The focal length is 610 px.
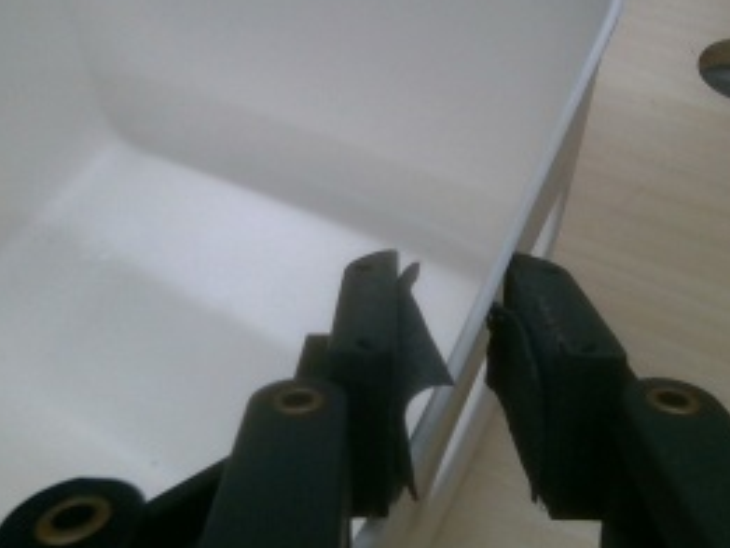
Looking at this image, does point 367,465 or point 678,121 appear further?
point 678,121

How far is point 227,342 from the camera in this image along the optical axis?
0.855ft

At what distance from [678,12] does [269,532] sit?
0.375 m

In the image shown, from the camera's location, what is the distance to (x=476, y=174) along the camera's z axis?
0.778 feet

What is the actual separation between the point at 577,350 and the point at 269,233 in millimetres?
225

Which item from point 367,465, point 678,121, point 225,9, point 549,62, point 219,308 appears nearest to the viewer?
point 367,465

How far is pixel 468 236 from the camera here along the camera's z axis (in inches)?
10.17

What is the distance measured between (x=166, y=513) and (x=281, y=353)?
0.193 metres

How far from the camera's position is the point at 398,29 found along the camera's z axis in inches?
8.28

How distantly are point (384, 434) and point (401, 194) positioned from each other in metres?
0.198

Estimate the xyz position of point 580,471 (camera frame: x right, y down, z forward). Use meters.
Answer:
(0.027, 0.024, 0.074)

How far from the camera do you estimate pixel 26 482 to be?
0.776 feet

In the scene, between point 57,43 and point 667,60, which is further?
point 667,60

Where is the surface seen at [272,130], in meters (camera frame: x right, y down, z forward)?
(-0.041, -0.065, 0.277)

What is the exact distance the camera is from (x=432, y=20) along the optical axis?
0.201 m

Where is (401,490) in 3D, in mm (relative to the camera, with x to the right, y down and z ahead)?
(5, 28, 79)

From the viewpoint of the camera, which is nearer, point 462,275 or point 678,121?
point 462,275

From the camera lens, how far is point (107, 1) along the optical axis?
27.0cm

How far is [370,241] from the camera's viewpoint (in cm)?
27.4

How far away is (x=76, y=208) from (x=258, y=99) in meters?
0.111

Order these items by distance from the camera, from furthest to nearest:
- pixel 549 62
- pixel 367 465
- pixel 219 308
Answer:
pixel 219 308
pixel 549 62
pixel 367 465

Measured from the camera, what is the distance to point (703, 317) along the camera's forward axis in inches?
9.52

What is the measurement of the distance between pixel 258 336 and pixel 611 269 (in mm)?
154
